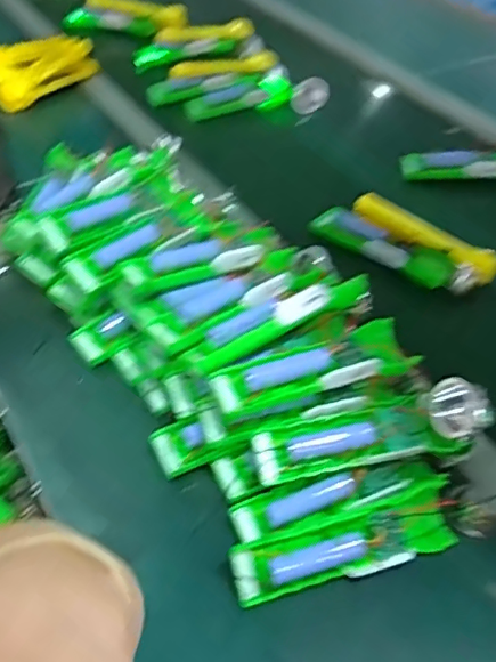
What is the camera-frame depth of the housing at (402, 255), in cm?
72.2
